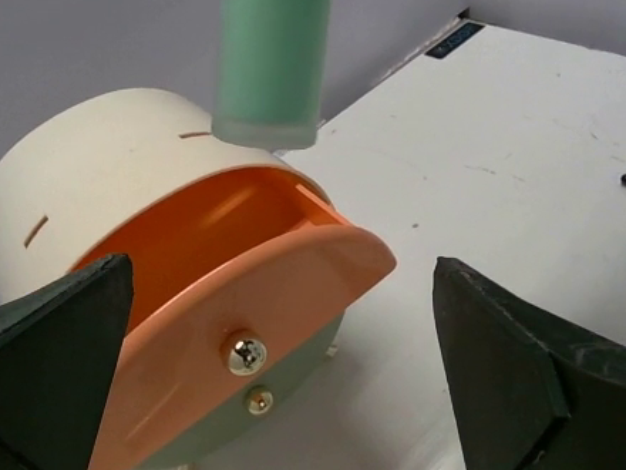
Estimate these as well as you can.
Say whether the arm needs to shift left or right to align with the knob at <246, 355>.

Confirmed: left.

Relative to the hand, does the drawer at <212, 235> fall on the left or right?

It's left for the drawer at <212, 235>.

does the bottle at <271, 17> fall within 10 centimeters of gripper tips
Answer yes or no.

Yes

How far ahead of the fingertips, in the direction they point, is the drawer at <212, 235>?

15.2 centimeters more.

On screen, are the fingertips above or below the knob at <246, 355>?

In the image, the fingertips are above the knob at <246, 355>.

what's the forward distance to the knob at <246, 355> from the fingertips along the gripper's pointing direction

Approx. 3.5 centimeters.

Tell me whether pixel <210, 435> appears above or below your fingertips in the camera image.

In the camera image, pixel <210, 435> is below the fingertips.

